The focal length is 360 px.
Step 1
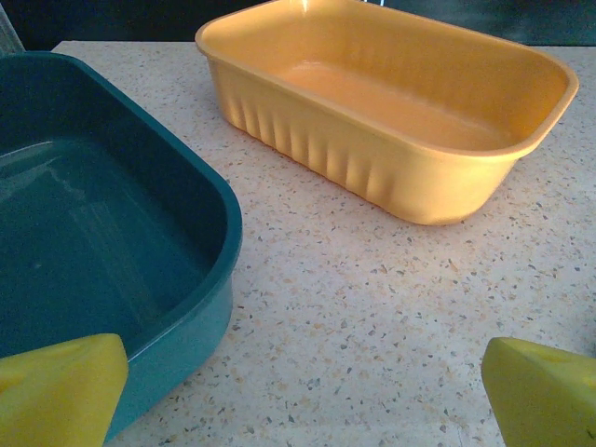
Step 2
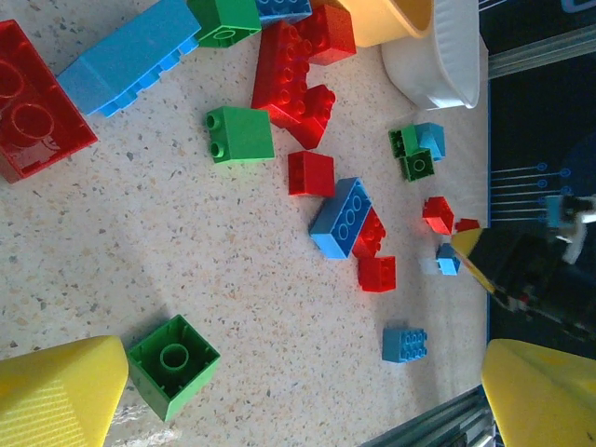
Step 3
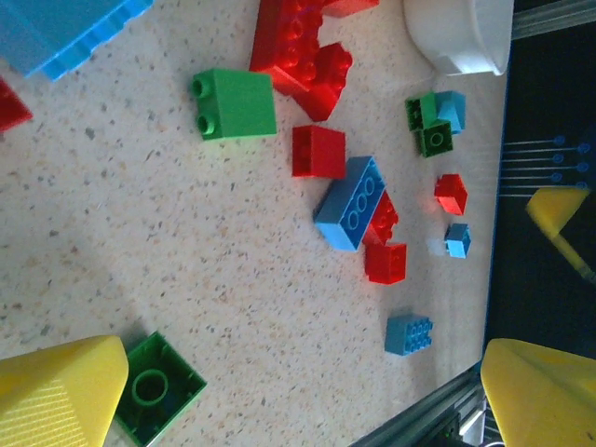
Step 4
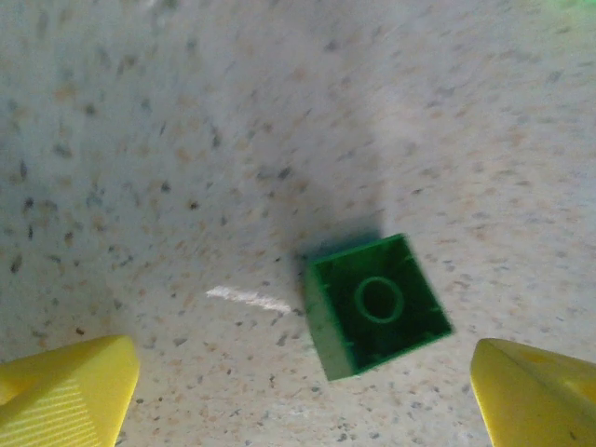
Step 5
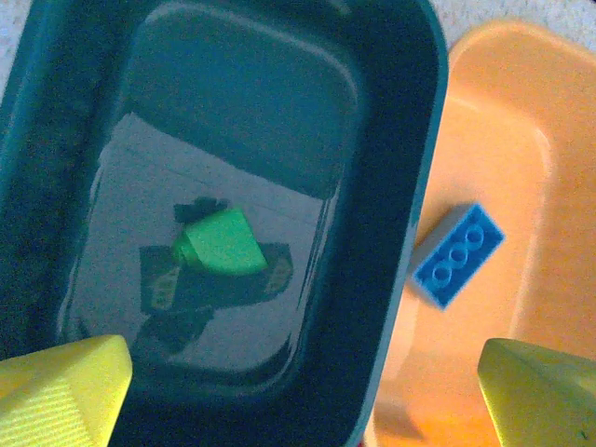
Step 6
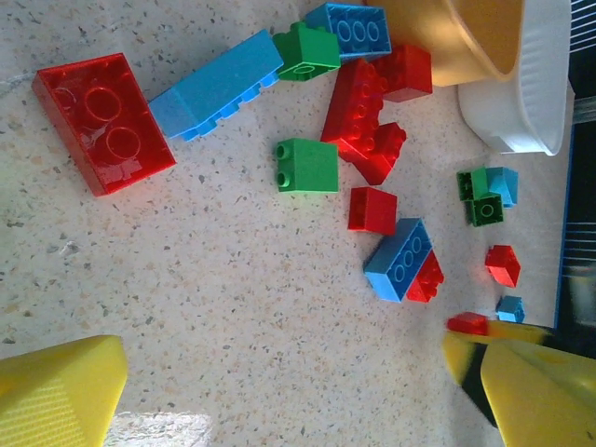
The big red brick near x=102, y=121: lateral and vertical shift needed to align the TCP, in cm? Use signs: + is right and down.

-7.8, -4.5

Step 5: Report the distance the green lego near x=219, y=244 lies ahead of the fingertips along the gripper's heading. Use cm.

8.2

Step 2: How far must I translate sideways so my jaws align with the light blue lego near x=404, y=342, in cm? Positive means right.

+10.2

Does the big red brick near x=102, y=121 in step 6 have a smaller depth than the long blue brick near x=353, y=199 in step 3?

Yes.

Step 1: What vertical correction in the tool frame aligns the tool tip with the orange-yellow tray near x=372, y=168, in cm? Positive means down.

-0.7

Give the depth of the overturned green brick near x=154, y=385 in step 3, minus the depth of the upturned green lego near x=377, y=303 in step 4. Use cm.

4.0

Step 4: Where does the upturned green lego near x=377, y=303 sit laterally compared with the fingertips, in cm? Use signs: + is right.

+2.2

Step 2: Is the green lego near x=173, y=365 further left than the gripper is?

Yes.

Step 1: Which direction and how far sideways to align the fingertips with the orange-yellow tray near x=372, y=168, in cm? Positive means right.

+3.9

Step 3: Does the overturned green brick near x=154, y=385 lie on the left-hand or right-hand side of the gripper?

left

